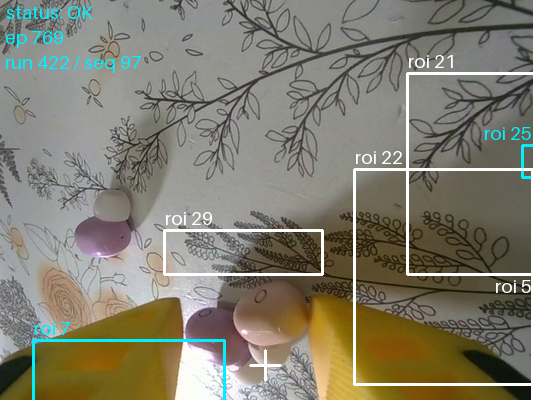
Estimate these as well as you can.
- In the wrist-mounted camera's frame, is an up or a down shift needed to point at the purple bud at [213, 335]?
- Down
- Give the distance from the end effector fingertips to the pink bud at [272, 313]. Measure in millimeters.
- 7 mm
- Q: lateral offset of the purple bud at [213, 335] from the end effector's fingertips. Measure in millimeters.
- Left: 9 mm
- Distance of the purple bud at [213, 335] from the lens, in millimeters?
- 106 mm
